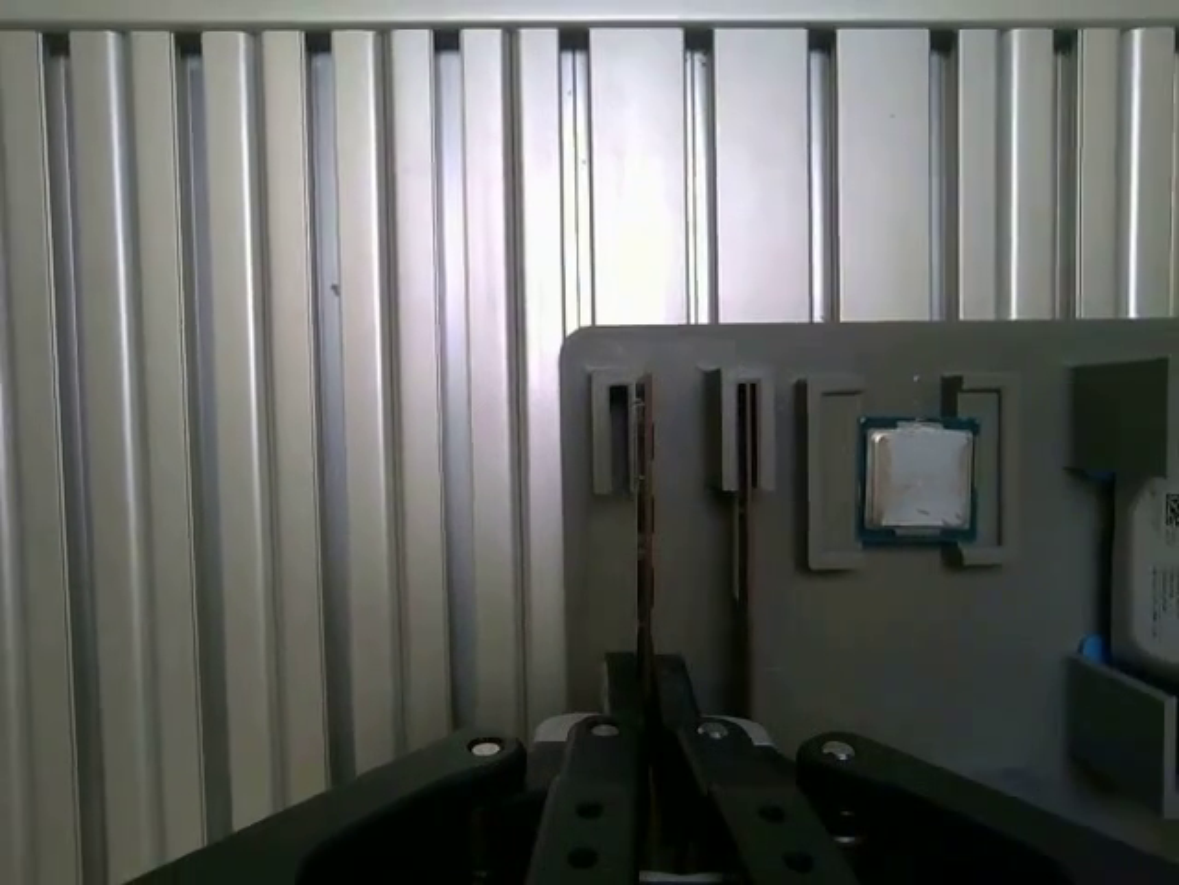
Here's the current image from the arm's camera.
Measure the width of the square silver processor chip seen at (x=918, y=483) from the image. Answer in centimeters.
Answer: 3.2
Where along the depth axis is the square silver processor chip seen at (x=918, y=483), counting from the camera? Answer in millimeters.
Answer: 213
